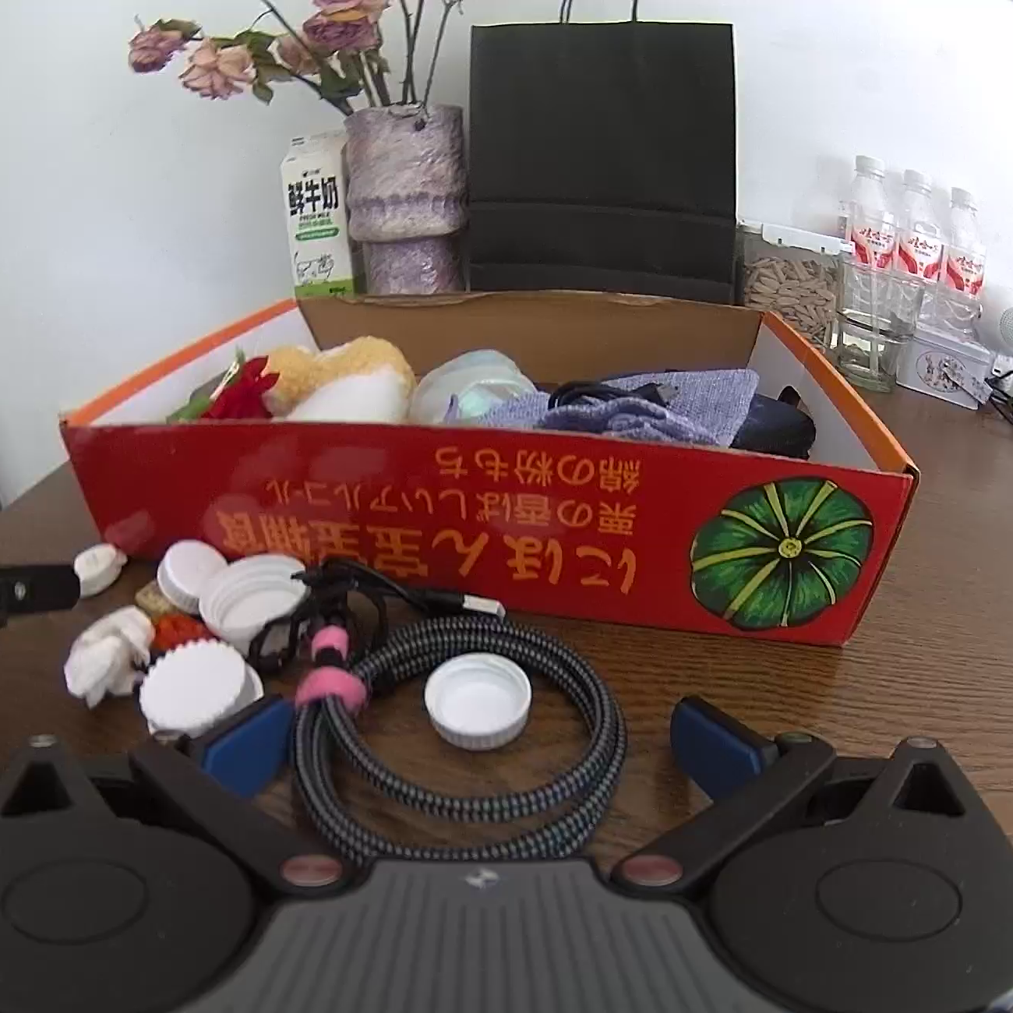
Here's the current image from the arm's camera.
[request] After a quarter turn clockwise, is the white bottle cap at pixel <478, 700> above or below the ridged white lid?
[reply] below
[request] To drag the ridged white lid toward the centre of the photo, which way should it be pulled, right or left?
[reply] right
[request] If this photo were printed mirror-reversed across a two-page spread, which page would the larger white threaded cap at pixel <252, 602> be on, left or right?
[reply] right
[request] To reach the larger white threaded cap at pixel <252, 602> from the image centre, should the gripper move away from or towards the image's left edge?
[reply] towards
